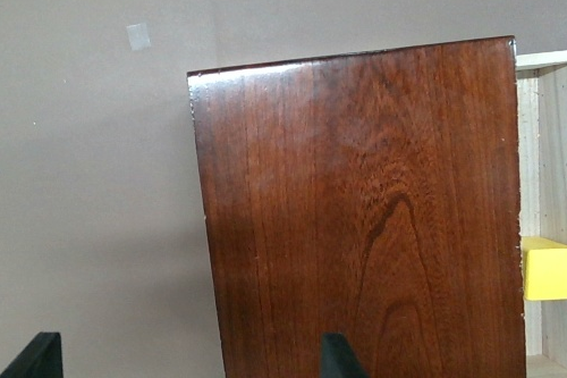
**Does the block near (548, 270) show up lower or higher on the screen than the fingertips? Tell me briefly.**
In the shot, the block near (548, 270) appears higher than the fingertips.

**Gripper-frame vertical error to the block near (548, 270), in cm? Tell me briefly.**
Go 3.9 centimeters down.

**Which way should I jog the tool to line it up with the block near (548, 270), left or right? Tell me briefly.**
Right for the block near (548, 270).

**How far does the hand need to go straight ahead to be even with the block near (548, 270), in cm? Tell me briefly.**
Around 23.5 centimeters to go.

